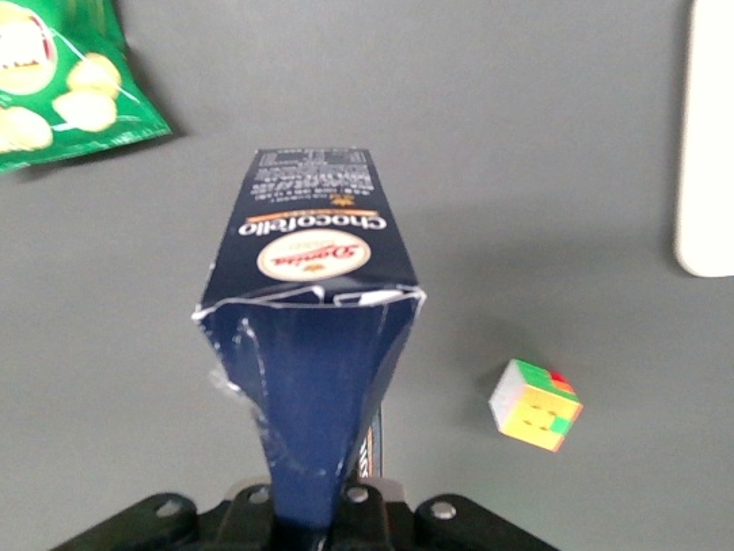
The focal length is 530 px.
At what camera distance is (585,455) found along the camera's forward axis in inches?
19.66

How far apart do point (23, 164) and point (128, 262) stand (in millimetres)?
104

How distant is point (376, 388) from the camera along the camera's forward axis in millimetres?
103

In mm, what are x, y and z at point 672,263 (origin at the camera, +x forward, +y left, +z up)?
(444, -257, 10)

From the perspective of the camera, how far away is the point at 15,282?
434 mm

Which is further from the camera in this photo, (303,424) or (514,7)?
(514,7)

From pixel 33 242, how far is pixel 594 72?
45.9cm

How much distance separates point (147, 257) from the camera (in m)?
0.427

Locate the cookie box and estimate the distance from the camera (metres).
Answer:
[312,353], 0.097 metres

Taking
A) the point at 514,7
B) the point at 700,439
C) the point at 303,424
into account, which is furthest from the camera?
the point at 700,439

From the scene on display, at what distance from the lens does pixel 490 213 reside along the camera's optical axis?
42.0 cm

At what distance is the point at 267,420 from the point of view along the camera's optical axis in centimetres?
9.9

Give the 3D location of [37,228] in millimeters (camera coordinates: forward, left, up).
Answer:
(421, 267, 38)

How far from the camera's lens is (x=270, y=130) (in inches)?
15.60

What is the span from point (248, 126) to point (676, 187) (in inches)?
13.42

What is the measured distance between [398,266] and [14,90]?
351 mm

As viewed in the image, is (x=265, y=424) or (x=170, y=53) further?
(x=170, y=53)

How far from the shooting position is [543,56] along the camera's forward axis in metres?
0.386
